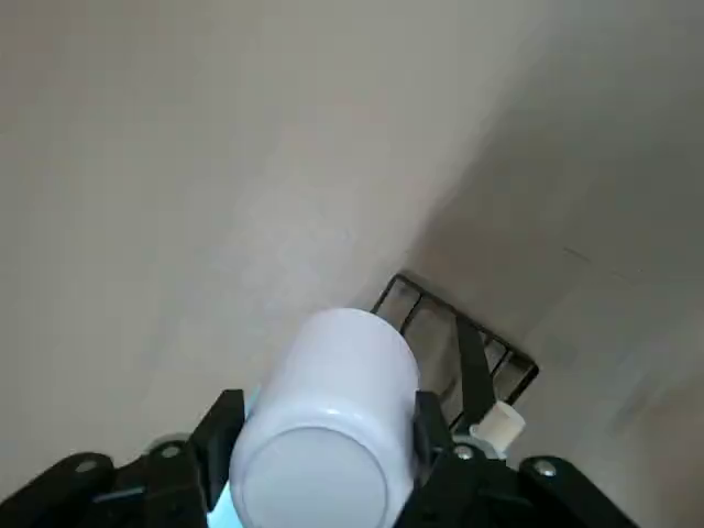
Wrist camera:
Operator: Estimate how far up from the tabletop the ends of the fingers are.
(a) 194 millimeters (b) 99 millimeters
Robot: (a)
